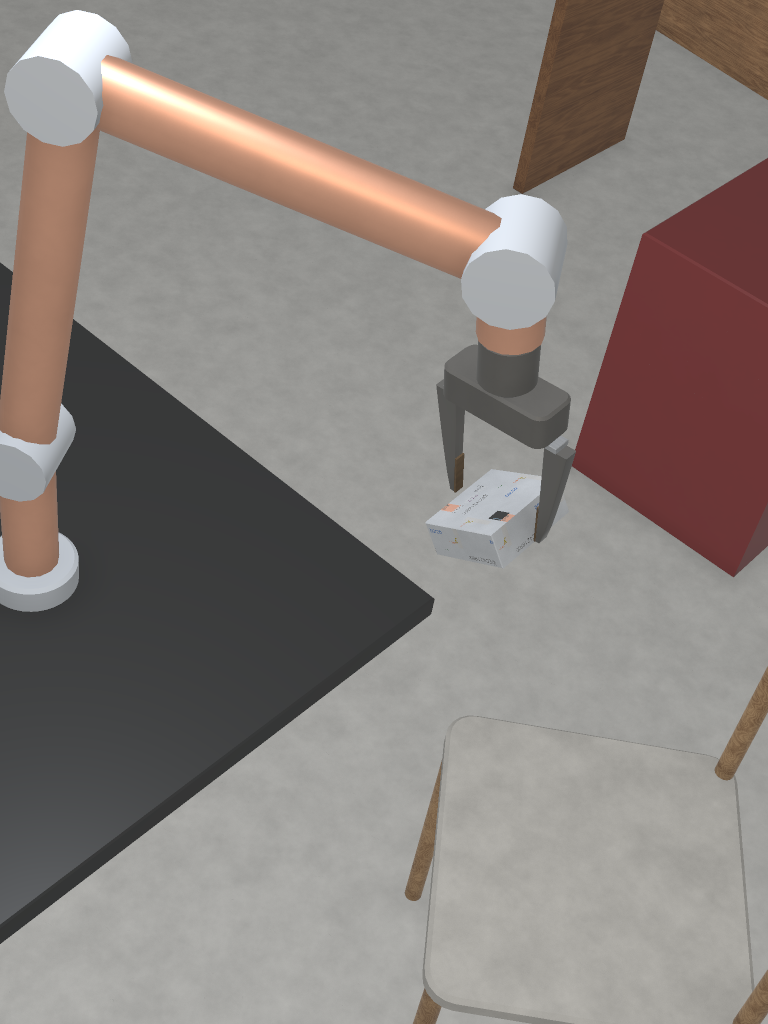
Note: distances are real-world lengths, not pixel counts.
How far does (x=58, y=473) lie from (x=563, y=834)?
83.2cm

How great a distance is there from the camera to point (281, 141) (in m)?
1.077

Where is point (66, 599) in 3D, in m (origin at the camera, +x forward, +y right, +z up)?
(1.496, -0.331, -0.091)

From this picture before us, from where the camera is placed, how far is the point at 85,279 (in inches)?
132.91

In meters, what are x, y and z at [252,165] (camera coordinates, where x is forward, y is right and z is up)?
(1.077, -0.099, 0.260)

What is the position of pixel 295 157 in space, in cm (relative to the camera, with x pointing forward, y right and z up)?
(107.4, -6.6, 26.6)

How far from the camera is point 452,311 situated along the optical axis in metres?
3.481

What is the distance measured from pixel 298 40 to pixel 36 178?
340.1 centimetres

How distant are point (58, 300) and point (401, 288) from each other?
7.713 feet

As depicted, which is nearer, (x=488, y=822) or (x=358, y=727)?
(x=488, y=822)

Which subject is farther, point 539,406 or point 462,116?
point 462,116

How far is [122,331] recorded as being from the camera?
326.1 cm

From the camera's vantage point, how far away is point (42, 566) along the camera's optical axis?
4.809 ft

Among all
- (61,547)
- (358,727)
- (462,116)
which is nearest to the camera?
(61,547)

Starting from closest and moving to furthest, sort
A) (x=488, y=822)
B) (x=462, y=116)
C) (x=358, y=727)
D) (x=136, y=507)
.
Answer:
(x=136, y=507) → (x=488, y=822) → (x=358, y=727) → (x=462, y=116)

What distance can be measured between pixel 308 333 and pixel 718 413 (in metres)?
1.022

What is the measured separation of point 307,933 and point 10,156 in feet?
7.487

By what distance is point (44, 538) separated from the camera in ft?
4.724

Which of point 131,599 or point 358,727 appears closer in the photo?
point 131,599

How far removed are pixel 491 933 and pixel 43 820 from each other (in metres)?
0.713

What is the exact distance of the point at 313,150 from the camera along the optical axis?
107.9 centimetres

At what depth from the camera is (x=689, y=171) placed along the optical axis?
409.7 centimetres

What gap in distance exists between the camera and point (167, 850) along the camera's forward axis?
2350 mm
